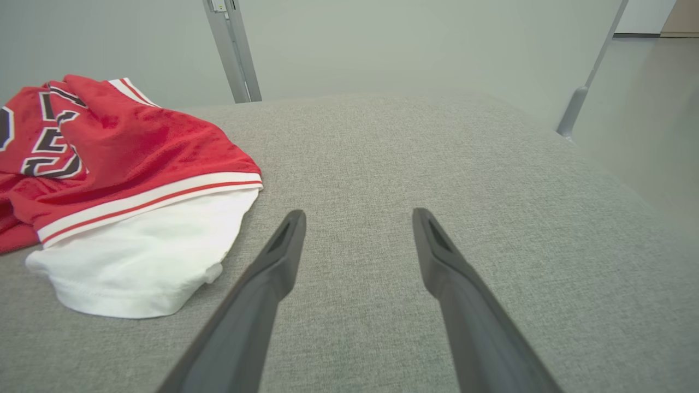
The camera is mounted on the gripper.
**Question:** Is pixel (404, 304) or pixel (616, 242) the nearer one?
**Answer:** pixel (404, 304)

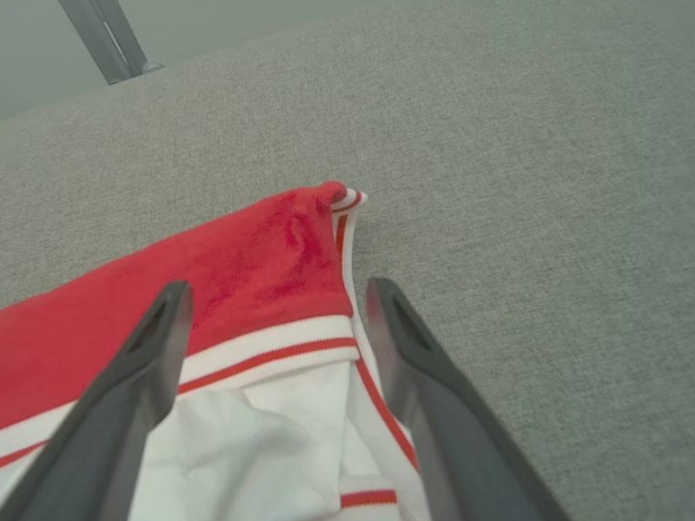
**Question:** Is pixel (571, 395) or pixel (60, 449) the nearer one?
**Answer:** pixel (60, 449)

